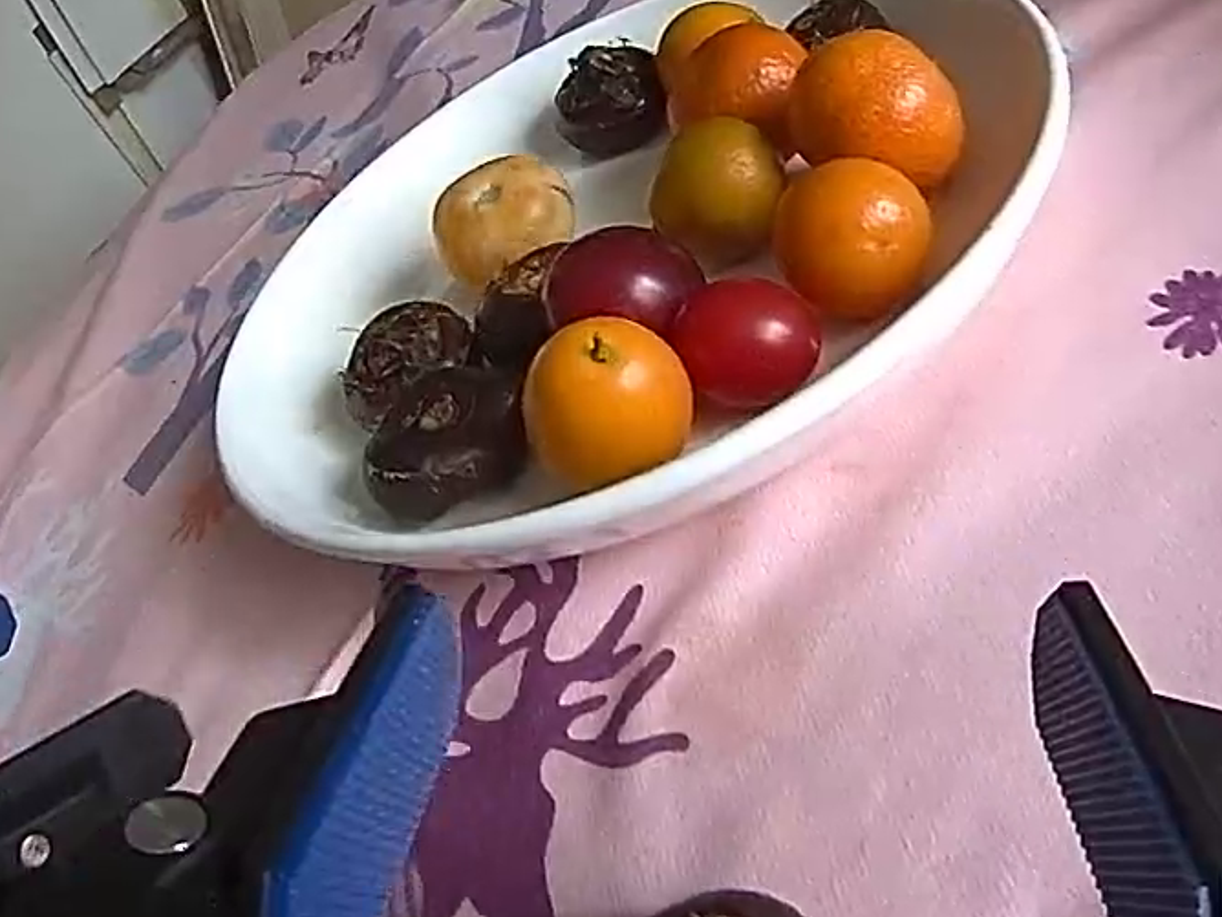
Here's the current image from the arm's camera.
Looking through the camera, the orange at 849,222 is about 246 millimeters away.
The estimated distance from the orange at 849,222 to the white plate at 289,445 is 171 millimeters.
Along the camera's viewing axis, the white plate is 300 millimeters out.
